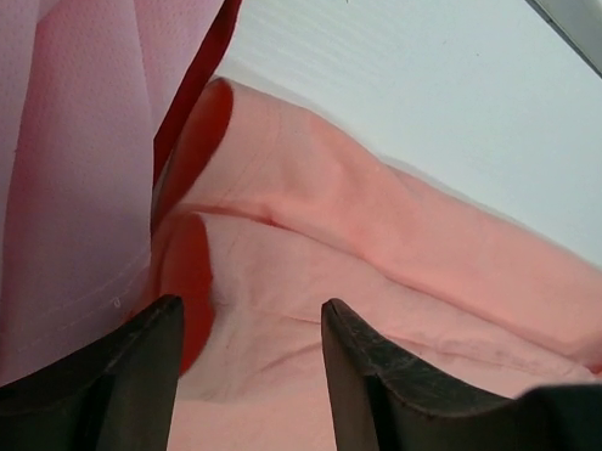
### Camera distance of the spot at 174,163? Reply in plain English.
The z-distance from the camera to the spot at 174,163 is 16.7 centimeters.

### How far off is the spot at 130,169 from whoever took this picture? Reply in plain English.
In camera coordinates, the spot at 130,169 has a depth of 12.0 centimeters.

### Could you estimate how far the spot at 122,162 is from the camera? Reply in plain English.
Seen from the camera, the spot at 122,162 lies at a depth of 11.7 centimeters.

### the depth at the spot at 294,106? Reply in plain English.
Measured from the camera, the spot at 294,106 is 18.3 centimeters away.

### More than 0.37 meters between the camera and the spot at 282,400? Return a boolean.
false

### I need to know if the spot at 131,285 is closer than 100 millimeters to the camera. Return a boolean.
false

